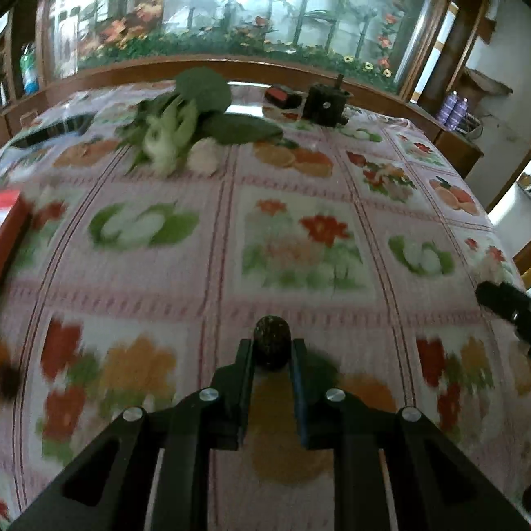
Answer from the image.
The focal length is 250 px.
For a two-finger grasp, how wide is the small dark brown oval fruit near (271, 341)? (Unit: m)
0.018 meters
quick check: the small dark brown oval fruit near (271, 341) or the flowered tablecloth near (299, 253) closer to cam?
The small dark brown oval fruit
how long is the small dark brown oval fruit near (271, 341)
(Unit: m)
0.027 meters
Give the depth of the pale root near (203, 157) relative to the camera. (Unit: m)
0.183 meters
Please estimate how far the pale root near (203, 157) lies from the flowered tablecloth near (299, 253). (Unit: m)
0.112 meters
